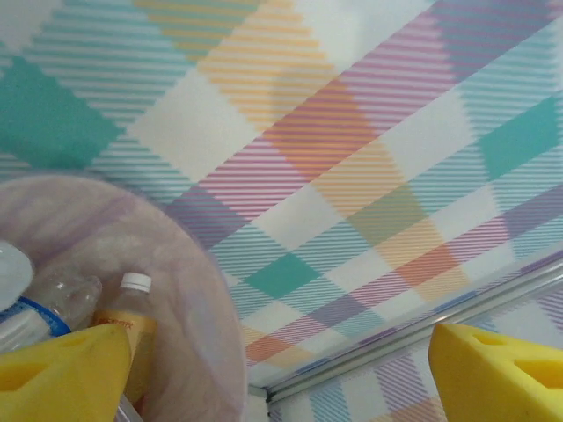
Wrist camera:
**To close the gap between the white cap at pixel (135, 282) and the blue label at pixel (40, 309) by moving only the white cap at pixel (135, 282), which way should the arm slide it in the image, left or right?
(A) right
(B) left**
B

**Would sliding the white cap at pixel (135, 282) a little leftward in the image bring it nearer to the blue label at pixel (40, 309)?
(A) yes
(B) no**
A

